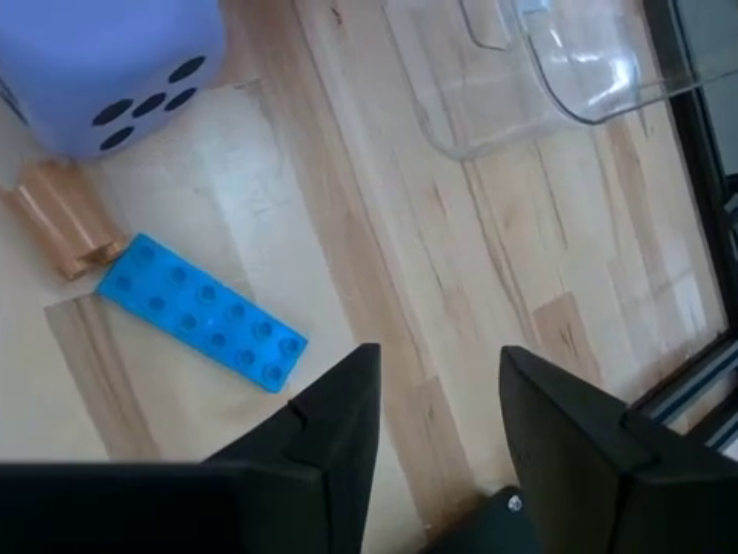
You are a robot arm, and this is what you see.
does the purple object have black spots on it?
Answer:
yes, there are black spots on its side.
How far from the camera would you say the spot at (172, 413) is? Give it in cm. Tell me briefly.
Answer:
24.4 centimetres.
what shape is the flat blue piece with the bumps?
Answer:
it's a long, thin rectangle.
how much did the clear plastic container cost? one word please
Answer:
unknown
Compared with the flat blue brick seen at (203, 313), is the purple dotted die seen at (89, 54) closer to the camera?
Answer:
Yes
